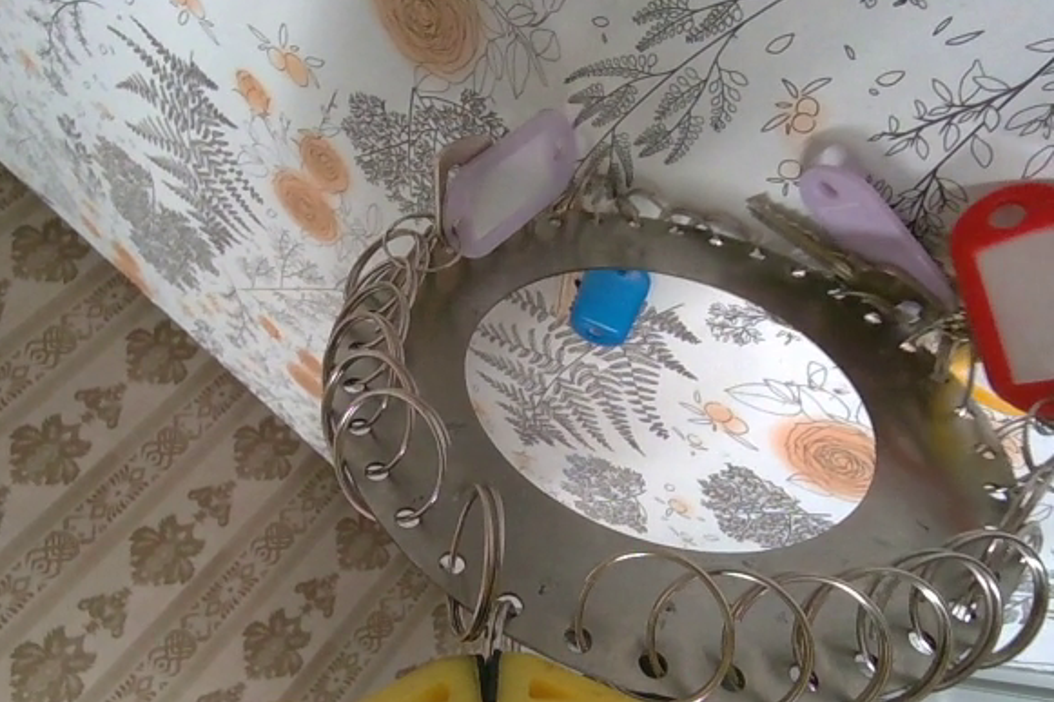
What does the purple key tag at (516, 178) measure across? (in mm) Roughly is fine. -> about 21 mm
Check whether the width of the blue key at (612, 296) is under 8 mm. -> no
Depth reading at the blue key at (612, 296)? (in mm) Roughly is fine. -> about 223 mm
